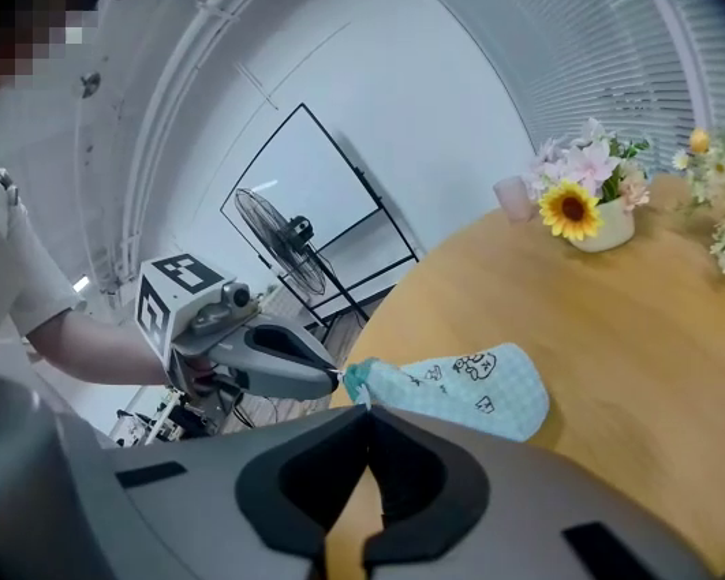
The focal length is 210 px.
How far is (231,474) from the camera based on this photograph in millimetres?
41

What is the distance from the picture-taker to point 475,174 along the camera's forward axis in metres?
1.43

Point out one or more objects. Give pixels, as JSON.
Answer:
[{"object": "pouch", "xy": [473, 384]}]

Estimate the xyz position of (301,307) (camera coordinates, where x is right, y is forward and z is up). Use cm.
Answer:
(-78.3, 256.6, -22.0)

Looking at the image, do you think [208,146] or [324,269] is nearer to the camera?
[324,269]

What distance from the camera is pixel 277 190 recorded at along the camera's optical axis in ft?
5.38

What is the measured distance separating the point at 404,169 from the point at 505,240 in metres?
1.47

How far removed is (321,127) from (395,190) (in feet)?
2.55

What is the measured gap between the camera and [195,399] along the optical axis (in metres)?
0.15

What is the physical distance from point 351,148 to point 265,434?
77.98 inches

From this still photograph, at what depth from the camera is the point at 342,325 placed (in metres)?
2.53

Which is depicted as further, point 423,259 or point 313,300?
point 313,300

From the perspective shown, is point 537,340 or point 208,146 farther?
point 208,146

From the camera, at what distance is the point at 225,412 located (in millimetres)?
169

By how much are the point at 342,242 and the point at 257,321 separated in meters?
1.93

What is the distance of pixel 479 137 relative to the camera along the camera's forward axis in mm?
1253

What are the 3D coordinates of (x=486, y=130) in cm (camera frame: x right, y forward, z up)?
(91.0, 120.4, 122.5)

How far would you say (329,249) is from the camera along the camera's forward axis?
2.12 meters
